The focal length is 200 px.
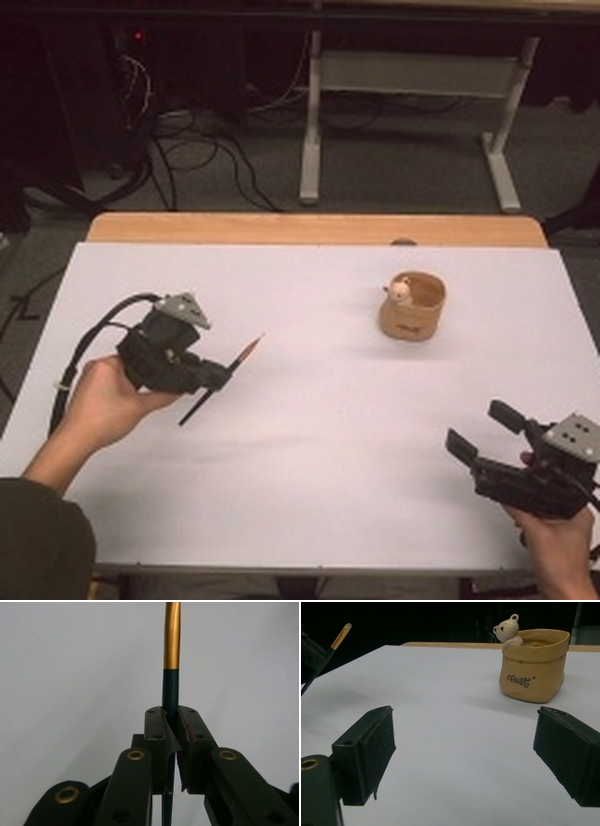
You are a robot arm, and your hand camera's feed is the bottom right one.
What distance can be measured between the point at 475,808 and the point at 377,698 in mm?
275

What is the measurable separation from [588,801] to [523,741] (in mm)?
149

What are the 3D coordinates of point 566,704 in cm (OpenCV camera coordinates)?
(14.6, -1.1, 25.7)

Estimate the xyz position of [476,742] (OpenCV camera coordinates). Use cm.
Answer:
(2.9, 3.2, 23.1)

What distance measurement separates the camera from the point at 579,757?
0.073m

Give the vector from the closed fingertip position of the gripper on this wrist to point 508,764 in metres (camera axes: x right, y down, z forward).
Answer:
(0.048, 0.043, 0.086)

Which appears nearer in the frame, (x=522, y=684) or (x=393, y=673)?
(x=522, y=684)

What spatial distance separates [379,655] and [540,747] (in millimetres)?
582

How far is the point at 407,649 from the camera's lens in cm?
58.5

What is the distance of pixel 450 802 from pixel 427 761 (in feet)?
0.184

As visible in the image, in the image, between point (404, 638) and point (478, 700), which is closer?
point (478, 700)

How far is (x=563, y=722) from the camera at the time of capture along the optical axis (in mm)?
83

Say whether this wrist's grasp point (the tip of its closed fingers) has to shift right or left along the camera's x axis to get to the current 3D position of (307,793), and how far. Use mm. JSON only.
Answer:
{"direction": "left", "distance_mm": 43}

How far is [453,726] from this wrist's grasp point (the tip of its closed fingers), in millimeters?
151

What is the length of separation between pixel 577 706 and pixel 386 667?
410mm

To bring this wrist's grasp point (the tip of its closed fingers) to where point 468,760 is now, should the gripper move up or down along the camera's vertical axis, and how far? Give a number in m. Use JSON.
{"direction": "down", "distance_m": 0.042}

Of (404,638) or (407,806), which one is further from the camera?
(404,638)

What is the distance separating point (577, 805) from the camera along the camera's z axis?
15.5 cm

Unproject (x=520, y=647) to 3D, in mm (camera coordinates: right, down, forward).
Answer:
(82, -79, 239)

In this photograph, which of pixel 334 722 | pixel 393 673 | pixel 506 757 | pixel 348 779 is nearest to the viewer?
pixel 348 779

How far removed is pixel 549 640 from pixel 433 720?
0.189 m

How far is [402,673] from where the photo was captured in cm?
44.7

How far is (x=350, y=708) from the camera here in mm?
354

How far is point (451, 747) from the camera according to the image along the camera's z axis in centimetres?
23.1

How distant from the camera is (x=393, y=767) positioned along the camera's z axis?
22.2cm

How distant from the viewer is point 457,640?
157.9 cm

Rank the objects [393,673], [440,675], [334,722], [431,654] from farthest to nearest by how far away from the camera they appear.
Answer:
[431,654]
[393,673]
[440,675]
[334,722]
